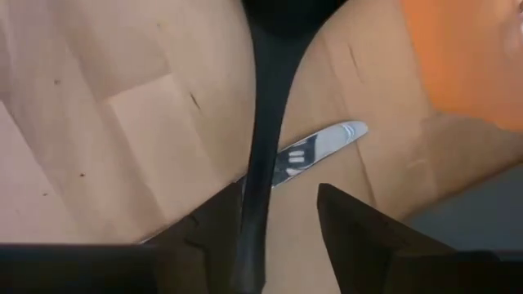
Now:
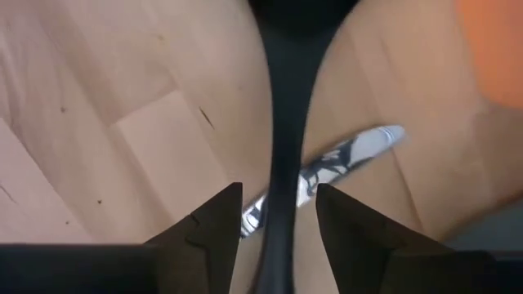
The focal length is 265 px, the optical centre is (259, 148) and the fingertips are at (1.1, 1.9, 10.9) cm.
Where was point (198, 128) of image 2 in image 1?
[186, 111]
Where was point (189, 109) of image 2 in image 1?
[179, 93]
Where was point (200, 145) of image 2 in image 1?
[186, 128]
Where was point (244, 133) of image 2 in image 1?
[228, 120]
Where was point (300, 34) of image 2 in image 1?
[283, 36]
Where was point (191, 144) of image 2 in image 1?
[178, 126]
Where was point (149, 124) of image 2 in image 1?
[140, 103]
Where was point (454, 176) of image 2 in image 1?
[406, 171]
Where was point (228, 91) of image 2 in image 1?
[216, 80]
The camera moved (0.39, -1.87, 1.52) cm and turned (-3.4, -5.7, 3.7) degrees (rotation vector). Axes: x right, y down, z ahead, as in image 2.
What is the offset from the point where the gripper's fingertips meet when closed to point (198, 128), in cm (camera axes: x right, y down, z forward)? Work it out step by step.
Match in image 1: (186, 111)
Lens distortion: small
Corrected for the turn = (186, 111) rotated by (3.4, 5.7, -3.7) degrees = (210, 100)
Disparity in y = 100 - 128 = -28 px
Pixels from centre = 100 - 148 = -48 px
Depth = (focal length × move down - pixels from centre × move ahead) / disparity = (265 × (-1.87) - (-48) × 1.52) / (-28) = (-495.55 - (-72.96)) / (-28) = -422.59 / (-28) = 15.1 cm
Right of the camera = (x - centre x) × depth / focal length = (198 - 259) × 15.1 / 265 = -3.5 cm
Down from the camera = (y - centre y) × depth / focal length = (128 - 148) × 15.1 / 265 = -1.1 cm
From the fingertips = (right, down, depth) - fingertips = (-3.5, -1.1, 15.1) - (1.1, 1.9, 10.9) = (-4.6, -3.0, 4.2) cm
Would closing now pinch that exact spot? no
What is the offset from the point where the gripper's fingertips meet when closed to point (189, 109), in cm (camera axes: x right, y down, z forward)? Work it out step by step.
Match in image 1: (179, 93)
Lens distortion: small
Corrected for the turn = (179, 93) rotated by (3.4, 5.7, -3.7) degrees = (202, 82)
Disparity in y = 82 - 109 = -27 px
Pixels from centre = 82 - 148 = -66 px
Depth = (focal length × move down - pixels from centre × move ahead) / disparity = (265 × (-1.87) - (-66) × 1.52) / (-27) = (-495.55 - (-100.32)) / (-27) = -395.23 / (-27) = 14.6 cm
Right of the camera = (x - centre x) × depth / focal length = (189 - 259) × 14.6 / 265 = -3.9 cm
Down from the camera = (y - centre y) × depth / focal length = (109 - 148) × 14.6 / 265 = -2.1 cm
From the fingertips = (right, down, depth) - fingertips = (-3.9, -2.1, 14.6) - (1.1, 1.9, 10.9) = (-5.0, -4.0, 3.7) cm
Would closing now pinch that exact spot? no
